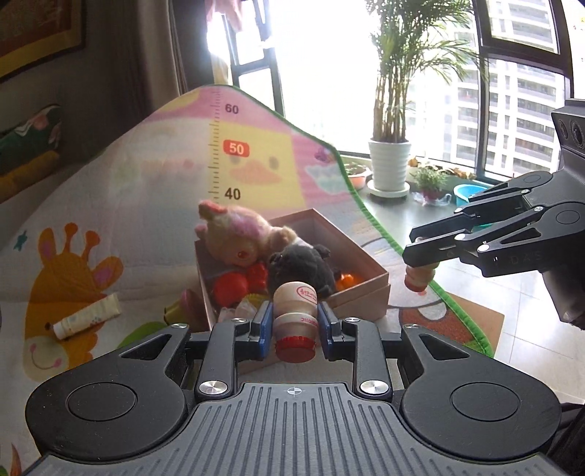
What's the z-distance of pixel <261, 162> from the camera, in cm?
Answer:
54.5 cm from the camera.
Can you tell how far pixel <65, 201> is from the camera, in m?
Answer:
Roughly 0.357 m from the viewpoint.
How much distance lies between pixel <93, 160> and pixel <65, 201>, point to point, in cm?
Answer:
Close to 10.4 cm.
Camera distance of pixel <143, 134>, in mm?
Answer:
Somewhere near 438 mm.
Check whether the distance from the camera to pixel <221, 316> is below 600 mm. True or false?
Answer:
true
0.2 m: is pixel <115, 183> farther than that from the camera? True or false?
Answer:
true
